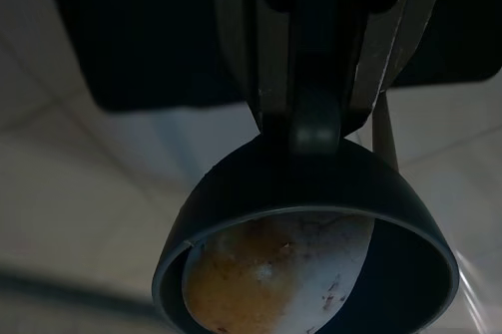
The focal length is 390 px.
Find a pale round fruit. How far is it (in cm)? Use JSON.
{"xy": [267, 279], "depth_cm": 10.9}
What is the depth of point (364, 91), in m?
0.079
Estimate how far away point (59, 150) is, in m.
0.997
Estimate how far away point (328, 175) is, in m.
0.086
